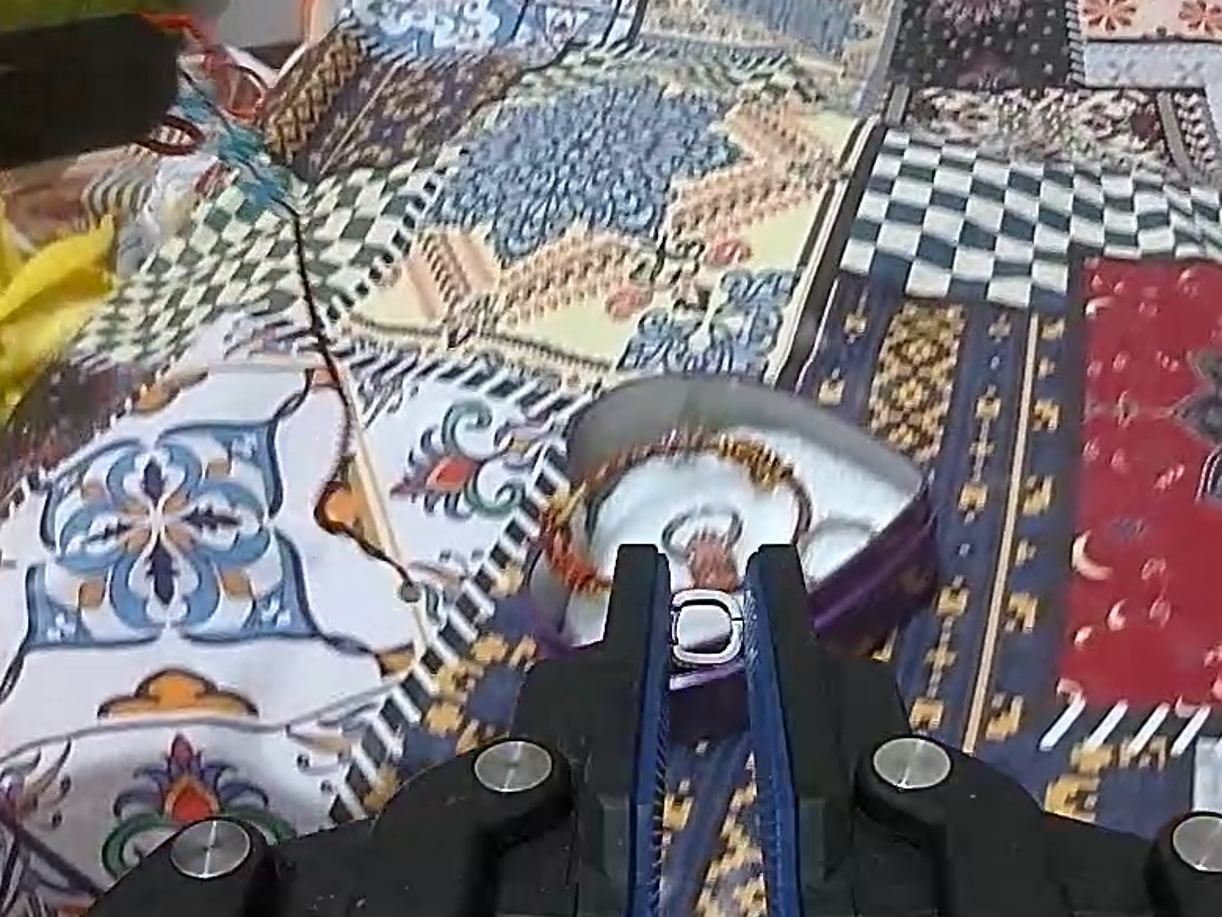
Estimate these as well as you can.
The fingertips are 9.3cm off the bed.
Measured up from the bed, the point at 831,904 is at 12.3cm.
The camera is 20.1cm above the bed.
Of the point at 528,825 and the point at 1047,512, the point at 1047,512 is lower.
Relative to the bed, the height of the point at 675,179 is 2.0cm.
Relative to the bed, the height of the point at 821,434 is 2.3cm.
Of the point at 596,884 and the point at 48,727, the point at 596,884 is higher.
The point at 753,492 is 1.6cm above the bed.
